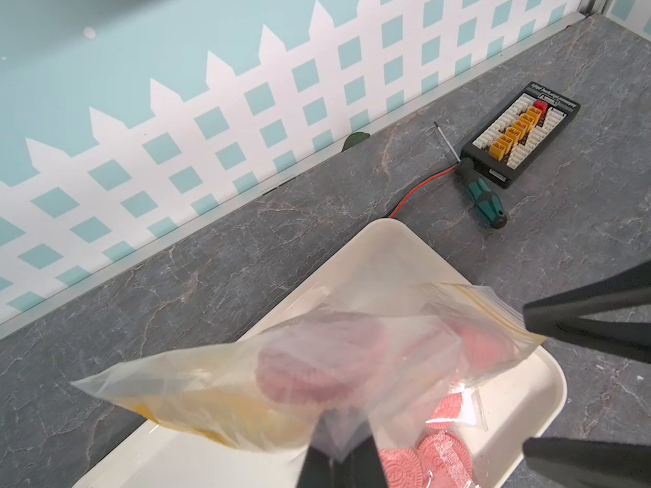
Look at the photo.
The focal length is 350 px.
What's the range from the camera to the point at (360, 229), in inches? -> 16.0 inches
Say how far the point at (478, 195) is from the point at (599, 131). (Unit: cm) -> 18.7 centimetres
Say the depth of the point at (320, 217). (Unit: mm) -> 423 millimetres
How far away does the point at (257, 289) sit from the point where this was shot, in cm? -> 39.4 centimetres
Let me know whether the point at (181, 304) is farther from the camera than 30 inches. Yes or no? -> no
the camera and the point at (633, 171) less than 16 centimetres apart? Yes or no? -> no
